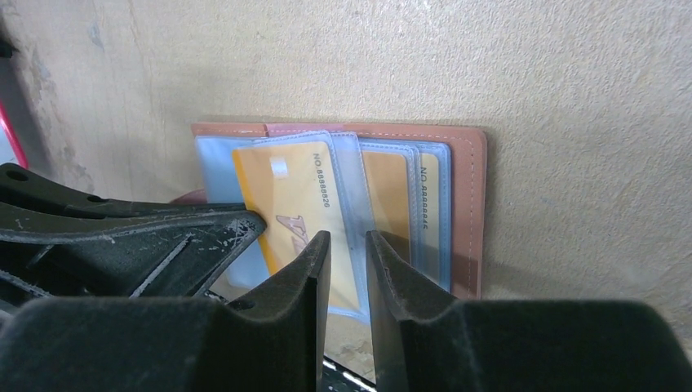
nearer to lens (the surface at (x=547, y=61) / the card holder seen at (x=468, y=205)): surface at (x=547, y=61)
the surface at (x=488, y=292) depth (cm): 14.2
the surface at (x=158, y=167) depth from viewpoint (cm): 24.7
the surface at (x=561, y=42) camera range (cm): 9.8
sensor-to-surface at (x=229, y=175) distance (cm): 19.3
